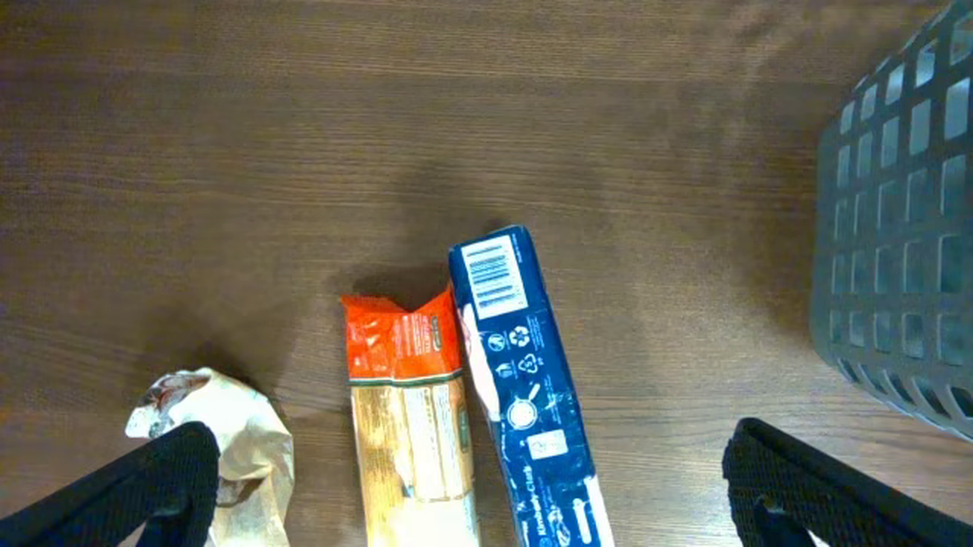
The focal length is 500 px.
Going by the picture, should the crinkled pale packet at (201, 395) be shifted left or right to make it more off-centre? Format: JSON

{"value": "left"}

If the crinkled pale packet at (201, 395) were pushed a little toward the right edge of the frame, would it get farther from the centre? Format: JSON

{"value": "no"}

